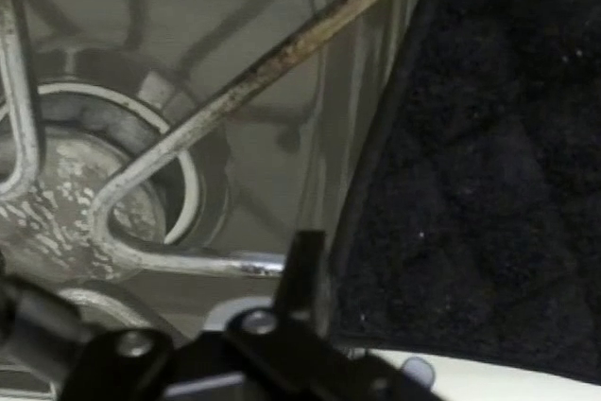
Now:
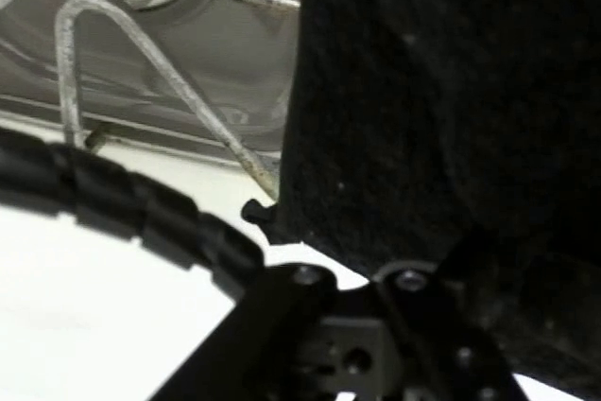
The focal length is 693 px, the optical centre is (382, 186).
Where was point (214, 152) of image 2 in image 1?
hidden
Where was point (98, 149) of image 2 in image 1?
out of view
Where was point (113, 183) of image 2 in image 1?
moved
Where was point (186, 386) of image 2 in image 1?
on the gripper
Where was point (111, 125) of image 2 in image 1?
hidden
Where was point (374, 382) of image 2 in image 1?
on the gripper
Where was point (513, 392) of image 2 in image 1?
on the gripper
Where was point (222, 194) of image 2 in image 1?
out of view
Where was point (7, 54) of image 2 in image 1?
out of view
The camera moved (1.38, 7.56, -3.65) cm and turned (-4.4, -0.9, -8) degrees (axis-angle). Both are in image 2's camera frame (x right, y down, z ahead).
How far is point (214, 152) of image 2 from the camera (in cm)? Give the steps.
In image 1: hidden, so can't triangulate
Estimated depth ≈ 34.9 cm
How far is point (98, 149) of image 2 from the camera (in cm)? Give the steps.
In image 1: out of view, so can't triangulate
Estimated depth ≈ 34.6 cm
